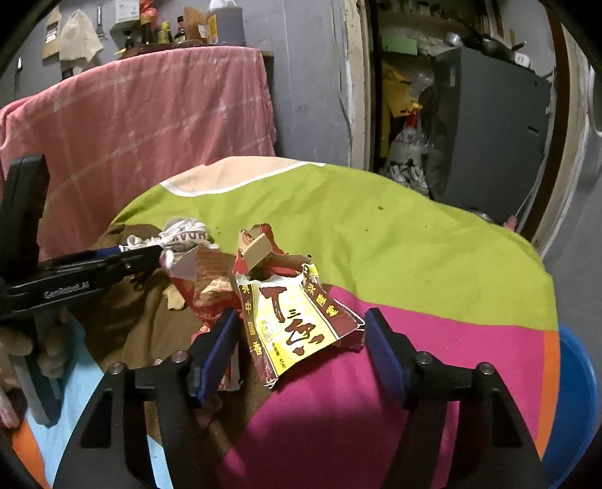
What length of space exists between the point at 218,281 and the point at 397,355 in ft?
0.299

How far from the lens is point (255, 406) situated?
3.81 inches

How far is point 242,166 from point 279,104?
420mm

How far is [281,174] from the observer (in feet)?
0.919

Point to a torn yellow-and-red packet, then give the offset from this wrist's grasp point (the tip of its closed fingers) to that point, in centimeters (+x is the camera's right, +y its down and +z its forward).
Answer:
[294, 320], offset (-0.3, -0.2, -1.8)

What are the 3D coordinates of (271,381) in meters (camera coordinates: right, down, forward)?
(-0.013, 0.061, 0.096)

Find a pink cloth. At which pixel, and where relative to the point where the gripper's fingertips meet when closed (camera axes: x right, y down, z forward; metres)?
(150,112), offset (-0.223, -0.244, 0.118)

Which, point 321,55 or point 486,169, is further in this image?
point 486,169

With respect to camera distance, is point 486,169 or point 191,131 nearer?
point 191,131

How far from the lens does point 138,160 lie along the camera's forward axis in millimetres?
264

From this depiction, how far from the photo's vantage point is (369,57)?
1.434 feet

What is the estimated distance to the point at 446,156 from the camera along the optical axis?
2.723ft

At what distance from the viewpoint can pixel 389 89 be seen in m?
1.078

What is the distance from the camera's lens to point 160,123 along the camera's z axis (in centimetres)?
27.2

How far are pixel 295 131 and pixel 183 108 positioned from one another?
38.1cm

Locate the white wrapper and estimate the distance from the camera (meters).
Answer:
(184, 231), 0.193 meters

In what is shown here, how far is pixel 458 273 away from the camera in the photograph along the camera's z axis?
137 millimetres

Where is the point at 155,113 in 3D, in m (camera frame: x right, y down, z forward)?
(-0.217, -0.210, 0.256)

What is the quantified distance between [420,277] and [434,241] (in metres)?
0.045

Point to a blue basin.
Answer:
(575, 376)

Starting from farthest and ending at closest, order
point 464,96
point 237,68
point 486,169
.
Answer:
point 486,169
point 464,96
point 237,68
